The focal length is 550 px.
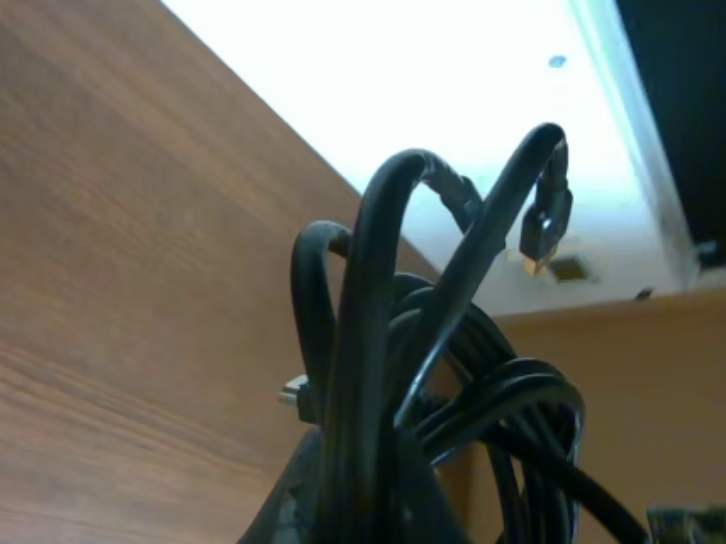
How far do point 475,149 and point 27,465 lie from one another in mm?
575

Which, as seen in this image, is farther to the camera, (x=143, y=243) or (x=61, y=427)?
(x=143, y=243)

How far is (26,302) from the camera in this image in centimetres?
43.1

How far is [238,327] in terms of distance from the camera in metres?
0.601

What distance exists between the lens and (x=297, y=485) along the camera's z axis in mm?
72

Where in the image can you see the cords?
(396, 349)

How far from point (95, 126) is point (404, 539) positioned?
52.8 centimetres

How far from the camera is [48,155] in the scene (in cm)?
46.0

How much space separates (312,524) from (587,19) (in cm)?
58.4

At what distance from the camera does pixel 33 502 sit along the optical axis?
41.6 centimetres

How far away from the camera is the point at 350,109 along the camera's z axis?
676mm

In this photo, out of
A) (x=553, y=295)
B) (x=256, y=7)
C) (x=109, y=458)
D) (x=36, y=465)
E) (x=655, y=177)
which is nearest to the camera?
(x=36, y=465)

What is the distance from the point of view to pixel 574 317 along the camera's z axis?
1043 millimetres

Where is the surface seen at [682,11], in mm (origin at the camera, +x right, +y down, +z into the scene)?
(338, -276, 568)

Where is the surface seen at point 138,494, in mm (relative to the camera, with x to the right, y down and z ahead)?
(-196, 194, 483)

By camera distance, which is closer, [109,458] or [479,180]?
[109,458]

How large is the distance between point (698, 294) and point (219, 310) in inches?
32.03

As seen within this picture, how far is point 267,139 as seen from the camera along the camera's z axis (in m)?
0.678
